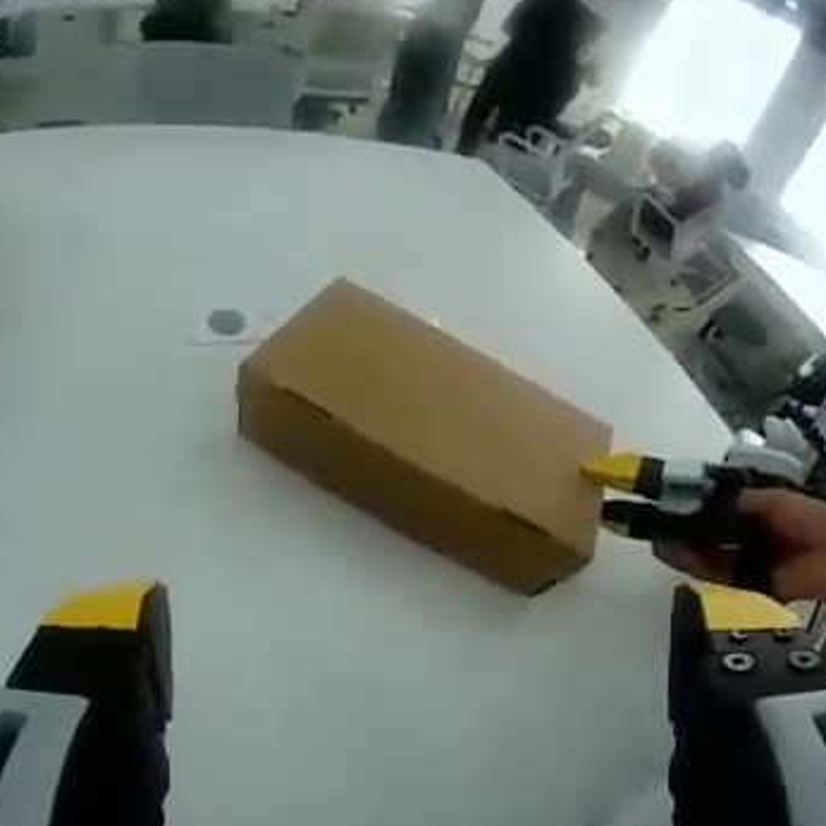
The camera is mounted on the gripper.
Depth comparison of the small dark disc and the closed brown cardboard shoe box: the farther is the small dark disc.
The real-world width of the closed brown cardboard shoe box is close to 17.3 centimeters.
